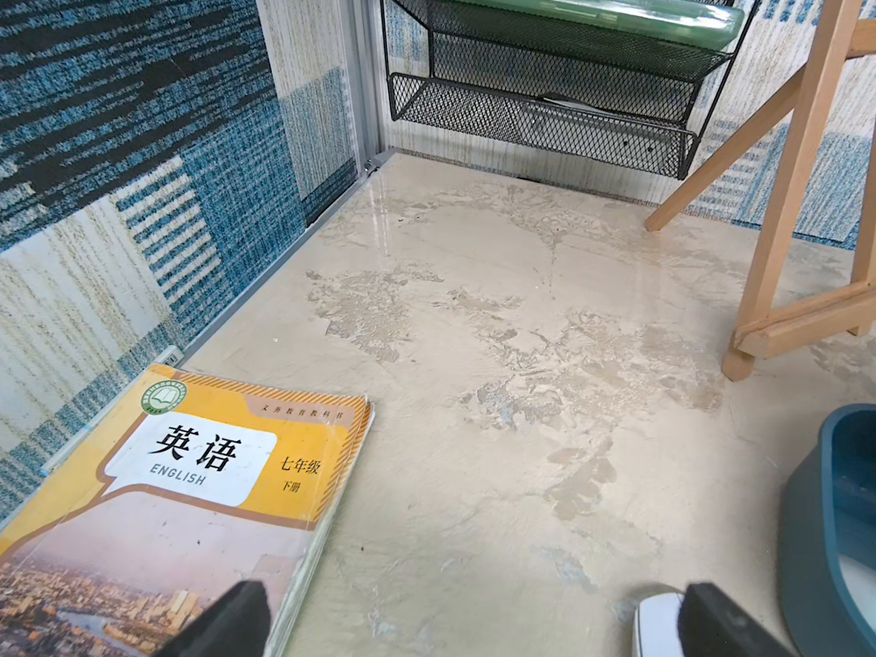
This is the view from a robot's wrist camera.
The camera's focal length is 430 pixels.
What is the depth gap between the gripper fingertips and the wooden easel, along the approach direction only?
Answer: 22.6 centimetres
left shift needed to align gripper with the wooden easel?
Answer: Nope
